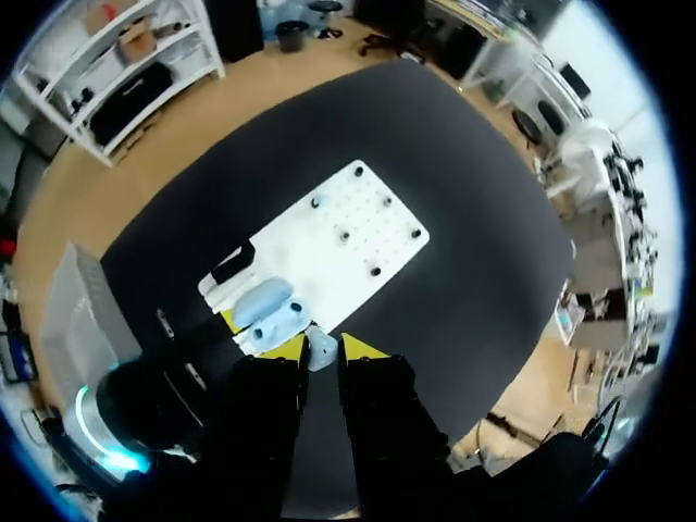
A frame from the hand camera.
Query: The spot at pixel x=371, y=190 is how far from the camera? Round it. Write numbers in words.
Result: Thirty-two centimetres.
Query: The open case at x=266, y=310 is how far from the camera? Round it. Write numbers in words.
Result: Fifteen centimetres.
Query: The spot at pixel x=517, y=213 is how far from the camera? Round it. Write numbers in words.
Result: Thirty-four centimetres.
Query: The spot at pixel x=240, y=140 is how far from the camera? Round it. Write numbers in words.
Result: Thirty-three centimetres.
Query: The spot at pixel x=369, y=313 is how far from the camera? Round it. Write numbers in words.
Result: Twenty-nine centimetres.
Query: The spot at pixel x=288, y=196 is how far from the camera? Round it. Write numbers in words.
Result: Thirty-one centimetres.
